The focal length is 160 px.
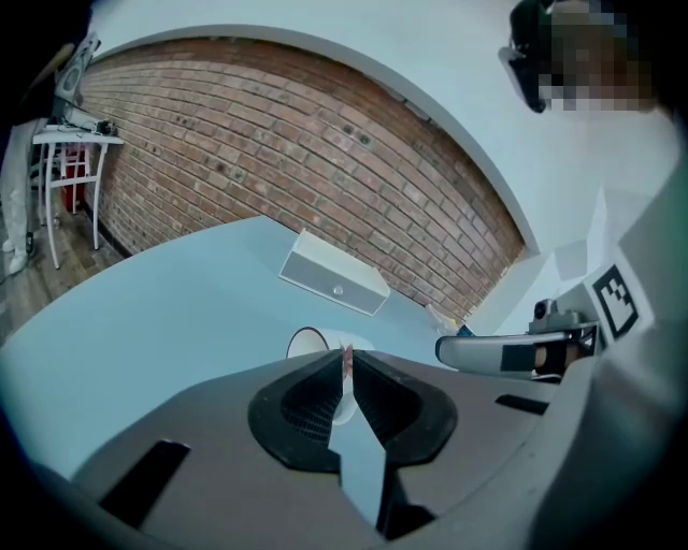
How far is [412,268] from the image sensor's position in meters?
0.693

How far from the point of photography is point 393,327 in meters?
0.414

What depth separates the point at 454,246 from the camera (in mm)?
662

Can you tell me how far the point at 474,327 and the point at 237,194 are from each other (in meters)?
1.361

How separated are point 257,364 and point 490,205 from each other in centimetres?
98.9

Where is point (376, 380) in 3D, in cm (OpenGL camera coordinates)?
(1.6, -5.7, -7.6)

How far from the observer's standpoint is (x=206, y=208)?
20.86 inches

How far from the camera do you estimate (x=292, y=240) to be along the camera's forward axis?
0.520 meters

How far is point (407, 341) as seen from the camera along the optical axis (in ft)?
1.287

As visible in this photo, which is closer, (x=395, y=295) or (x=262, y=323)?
(x=262, y=323)

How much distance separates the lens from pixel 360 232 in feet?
2.033

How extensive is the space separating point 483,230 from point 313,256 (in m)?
0.813

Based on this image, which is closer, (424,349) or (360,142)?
(424,349)

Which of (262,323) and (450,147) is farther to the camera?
(450,147)

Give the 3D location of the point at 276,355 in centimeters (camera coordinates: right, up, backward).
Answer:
(-8.5, -10.0, -17.7)

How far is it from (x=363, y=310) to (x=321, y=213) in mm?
398

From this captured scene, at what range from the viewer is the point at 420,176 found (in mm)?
541
